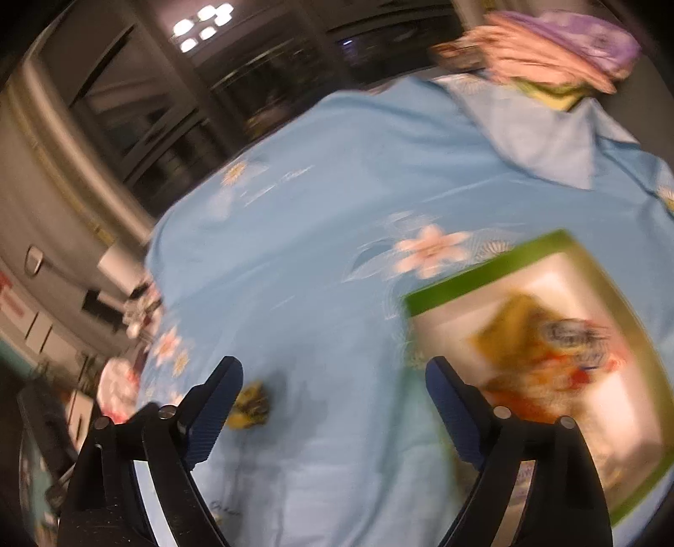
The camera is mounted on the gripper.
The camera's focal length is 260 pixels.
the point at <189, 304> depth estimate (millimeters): 604
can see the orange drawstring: No
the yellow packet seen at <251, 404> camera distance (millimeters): 290
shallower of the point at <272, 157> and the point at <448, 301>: point at <448, 301>
